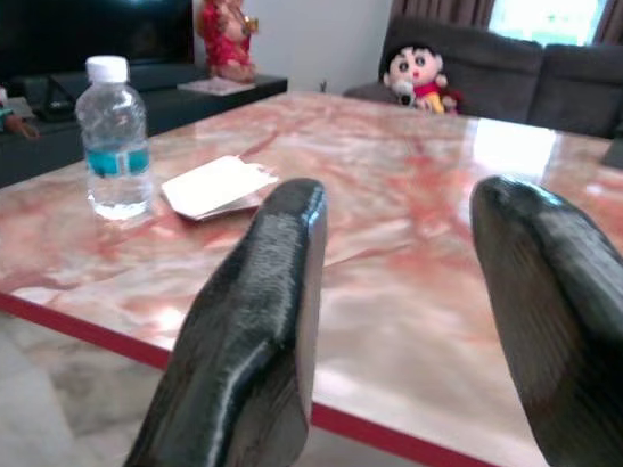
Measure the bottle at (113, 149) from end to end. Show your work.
Real span: about 14.0 cm
Edge pixels: (105, 56), (120, 218)
Span in the image = sqrt((120 - 105)^2 + (218 - 56)^2) = 163 px
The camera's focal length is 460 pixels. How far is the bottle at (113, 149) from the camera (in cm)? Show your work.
Depth = focal length * real span / span in the image = 460 * 14.0 / 163 = 39.5 cm
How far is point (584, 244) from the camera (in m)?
0.066
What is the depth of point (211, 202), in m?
0.428
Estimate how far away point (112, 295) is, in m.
0.318
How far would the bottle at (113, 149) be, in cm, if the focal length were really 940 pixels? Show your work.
Depth = focal length * real span / span in the image = 940 * 14.0 / 163 = 80.7 cm
